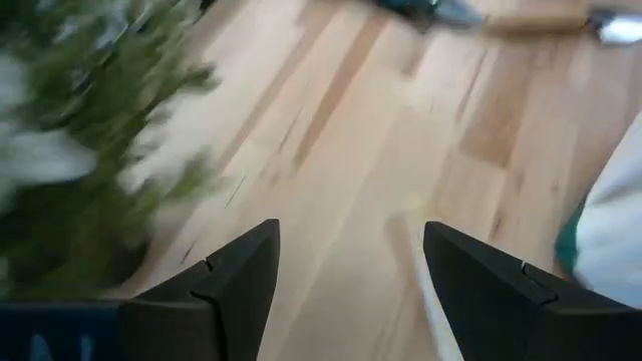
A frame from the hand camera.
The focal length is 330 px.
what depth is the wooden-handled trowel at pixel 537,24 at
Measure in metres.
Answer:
0.290 m
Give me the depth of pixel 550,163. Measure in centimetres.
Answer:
23.9 cm
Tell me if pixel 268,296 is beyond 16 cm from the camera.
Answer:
No
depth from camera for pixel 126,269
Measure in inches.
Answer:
7.0 in
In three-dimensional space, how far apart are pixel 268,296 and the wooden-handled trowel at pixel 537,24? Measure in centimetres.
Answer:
33.7 cm
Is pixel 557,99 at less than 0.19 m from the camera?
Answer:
No
